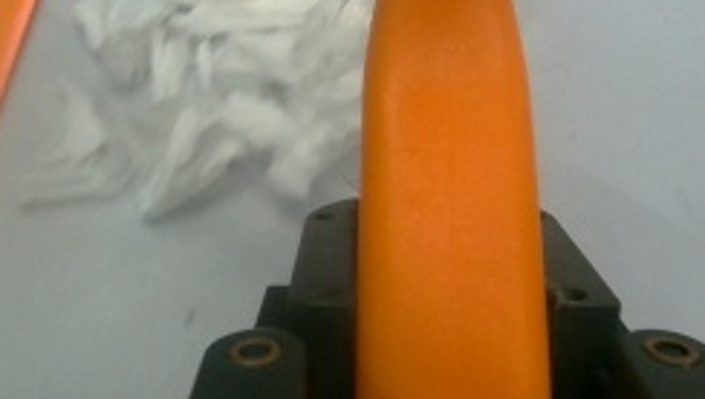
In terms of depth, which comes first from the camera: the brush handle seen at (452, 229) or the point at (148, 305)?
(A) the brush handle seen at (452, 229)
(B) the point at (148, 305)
A
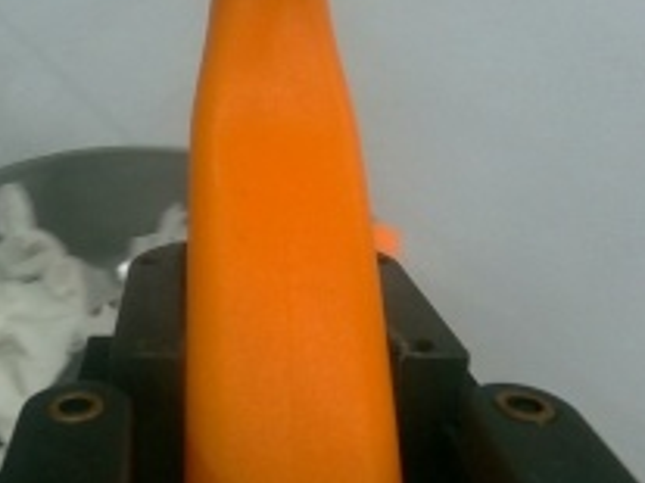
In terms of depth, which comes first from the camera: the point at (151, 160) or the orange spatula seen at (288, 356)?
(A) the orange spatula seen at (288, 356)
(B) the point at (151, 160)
A
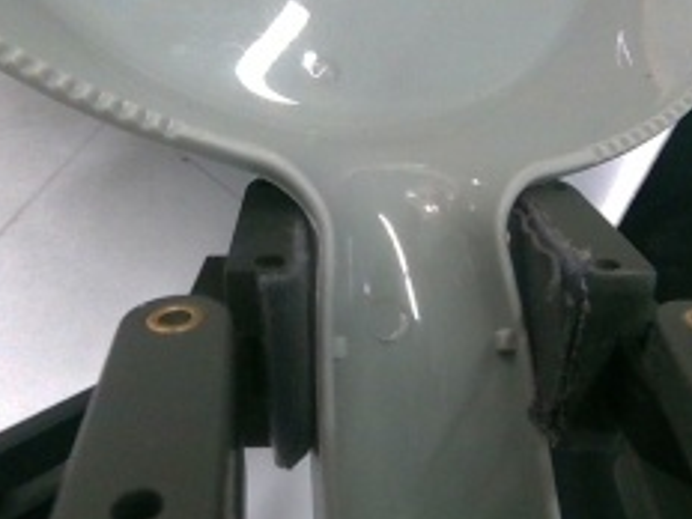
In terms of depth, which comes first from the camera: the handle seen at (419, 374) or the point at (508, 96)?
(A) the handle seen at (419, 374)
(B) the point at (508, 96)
A
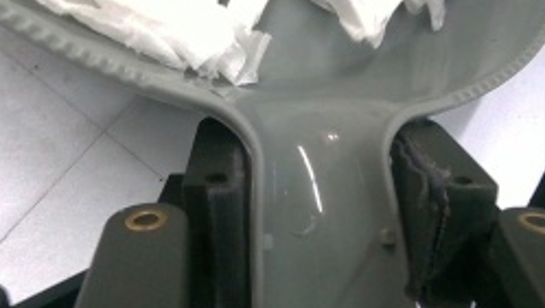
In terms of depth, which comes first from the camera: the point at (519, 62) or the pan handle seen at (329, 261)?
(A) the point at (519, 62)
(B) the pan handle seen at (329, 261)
B
